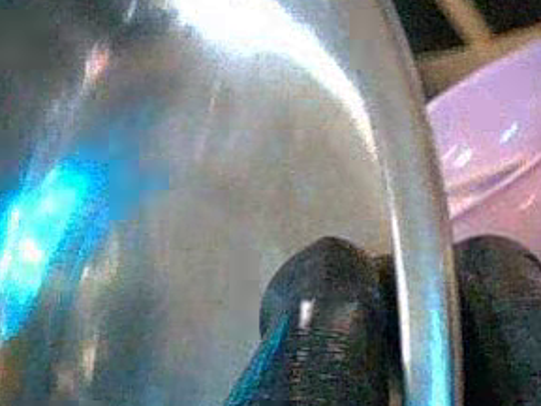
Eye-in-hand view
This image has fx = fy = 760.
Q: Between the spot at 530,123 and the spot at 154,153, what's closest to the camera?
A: the spot at 154,153
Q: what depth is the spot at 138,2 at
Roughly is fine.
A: about 16 centimeters
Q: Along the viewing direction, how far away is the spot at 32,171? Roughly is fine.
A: about 19 centimeters
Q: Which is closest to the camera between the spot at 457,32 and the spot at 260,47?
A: the spot at 260,47
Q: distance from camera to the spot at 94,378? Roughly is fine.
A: about 16 centimeters
